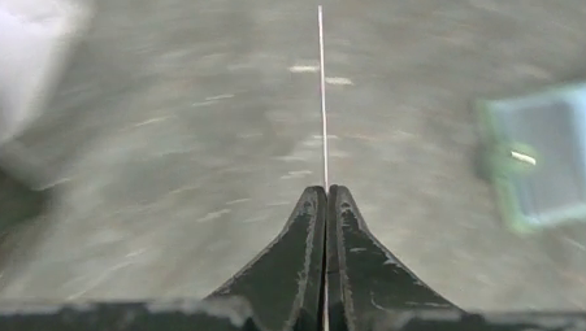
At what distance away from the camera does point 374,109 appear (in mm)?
409

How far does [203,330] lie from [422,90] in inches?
15.94

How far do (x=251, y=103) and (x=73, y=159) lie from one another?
0.388 feet

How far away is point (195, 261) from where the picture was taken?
36.9cm

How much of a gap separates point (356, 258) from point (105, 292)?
0.971 feet

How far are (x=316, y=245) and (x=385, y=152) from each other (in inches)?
12.30

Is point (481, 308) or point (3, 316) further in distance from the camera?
point (481, 308)

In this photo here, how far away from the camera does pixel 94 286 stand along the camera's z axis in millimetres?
355

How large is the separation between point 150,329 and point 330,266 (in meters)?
0.062

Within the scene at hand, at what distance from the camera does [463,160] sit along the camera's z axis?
419 millimetres

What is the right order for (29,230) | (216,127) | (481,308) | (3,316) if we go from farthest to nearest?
(481,308), (216,127), (29,230), (3,316)

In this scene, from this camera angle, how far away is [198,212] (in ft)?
1.224

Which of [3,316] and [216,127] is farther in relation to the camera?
[216,127]

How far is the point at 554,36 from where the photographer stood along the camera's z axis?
452mm

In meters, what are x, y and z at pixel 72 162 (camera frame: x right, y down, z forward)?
(-0.137, -0.002, 0.360)

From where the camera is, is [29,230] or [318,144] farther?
[318,144]

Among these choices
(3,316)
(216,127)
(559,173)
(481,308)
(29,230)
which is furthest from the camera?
(559,173)

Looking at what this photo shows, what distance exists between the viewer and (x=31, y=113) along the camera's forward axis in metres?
0.353

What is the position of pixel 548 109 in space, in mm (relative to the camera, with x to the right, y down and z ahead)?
(208, -45, 440)

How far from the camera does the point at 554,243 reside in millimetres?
427

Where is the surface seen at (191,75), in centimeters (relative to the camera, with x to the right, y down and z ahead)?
(-6.8, -6.1, 38.3)

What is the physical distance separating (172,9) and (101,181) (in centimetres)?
12.4

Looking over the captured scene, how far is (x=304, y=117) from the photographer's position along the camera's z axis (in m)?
0.396
